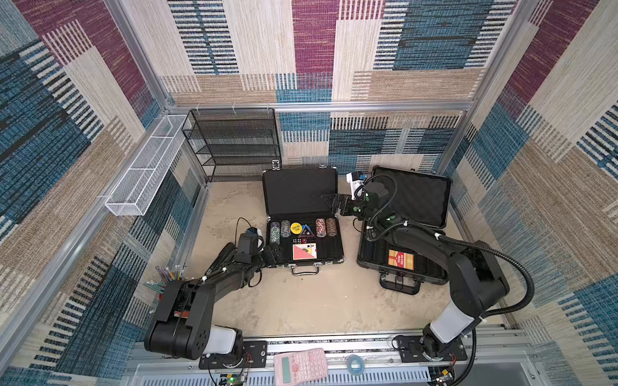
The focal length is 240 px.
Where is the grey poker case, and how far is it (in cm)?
(401, 263), 90.4 cm
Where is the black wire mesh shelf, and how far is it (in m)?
(233, 142), 1.116 m
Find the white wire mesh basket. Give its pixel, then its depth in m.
(132, 195), 0.713 m
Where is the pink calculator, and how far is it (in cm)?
(291, 369), 70.9 cm
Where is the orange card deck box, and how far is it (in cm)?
(401, 259), 91.5 cm
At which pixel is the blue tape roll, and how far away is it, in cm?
(355, 364), 73.9 cm
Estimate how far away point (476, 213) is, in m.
0.994
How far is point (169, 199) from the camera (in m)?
0.975
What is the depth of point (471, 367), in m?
0.717
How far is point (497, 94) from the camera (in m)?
0.864
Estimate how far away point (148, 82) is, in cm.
85.2
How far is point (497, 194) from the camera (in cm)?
87.3
